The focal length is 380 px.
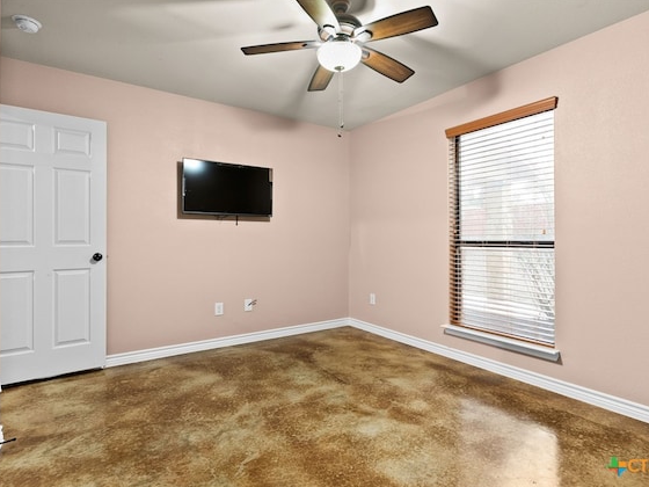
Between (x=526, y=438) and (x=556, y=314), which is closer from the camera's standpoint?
(x=526, y=438)

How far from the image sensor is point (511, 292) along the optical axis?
9.63 ft

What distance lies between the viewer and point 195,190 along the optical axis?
11.6 ft

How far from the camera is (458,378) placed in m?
2.85

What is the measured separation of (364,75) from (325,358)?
2.43 m

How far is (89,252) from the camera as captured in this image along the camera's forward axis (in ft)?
10.1

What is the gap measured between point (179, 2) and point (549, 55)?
8.08 feet

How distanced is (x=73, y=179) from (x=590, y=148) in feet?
12.3

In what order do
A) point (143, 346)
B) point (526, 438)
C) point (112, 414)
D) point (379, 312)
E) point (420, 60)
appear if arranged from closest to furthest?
point (526, 438) → point (112, 414) → point (420, 60) → point (143, 346) → point (379, 312)

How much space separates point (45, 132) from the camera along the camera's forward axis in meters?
2.87

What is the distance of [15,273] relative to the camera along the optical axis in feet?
9.16

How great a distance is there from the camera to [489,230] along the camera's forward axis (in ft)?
10.1

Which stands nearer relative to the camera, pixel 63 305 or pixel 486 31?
pixel 486 31

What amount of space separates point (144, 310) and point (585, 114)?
3.73 m

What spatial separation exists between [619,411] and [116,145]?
413 cm

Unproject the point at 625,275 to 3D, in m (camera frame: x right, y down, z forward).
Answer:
(1.85, 0.20, 2.26)

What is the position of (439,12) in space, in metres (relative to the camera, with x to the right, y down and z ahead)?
(0.68, -1.36, 2.20)

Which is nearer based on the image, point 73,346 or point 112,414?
point 112,414

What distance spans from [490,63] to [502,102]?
1.04ft

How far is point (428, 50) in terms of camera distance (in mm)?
2638

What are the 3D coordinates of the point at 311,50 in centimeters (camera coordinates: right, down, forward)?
(-9, -137, 267)

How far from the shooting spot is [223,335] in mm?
3768

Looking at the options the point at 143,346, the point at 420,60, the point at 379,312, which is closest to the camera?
the point at 420,60
